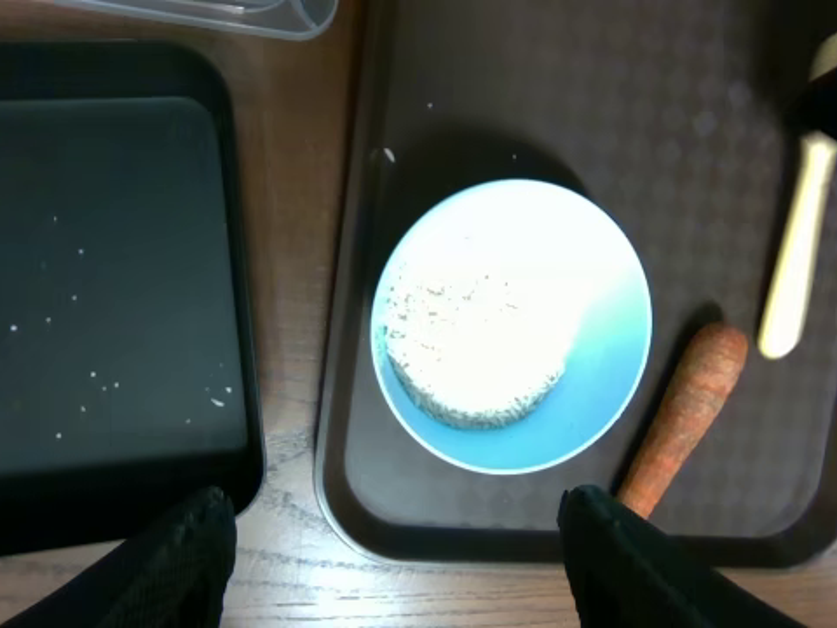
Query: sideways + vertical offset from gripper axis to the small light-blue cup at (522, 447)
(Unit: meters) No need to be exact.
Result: 0.06 m to the right and 0.10 m down
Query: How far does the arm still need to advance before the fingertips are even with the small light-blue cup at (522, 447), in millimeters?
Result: 136 mm
